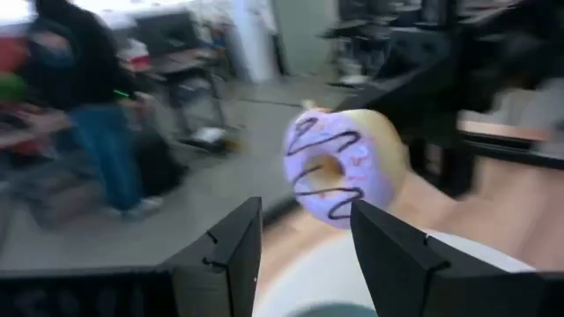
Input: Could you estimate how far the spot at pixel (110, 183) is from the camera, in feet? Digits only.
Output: 7.4
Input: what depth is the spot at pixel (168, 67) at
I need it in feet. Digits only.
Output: 10.4
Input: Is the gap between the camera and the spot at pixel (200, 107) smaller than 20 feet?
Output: yes
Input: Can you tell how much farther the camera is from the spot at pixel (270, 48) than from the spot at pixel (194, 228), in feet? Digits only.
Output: 9.2
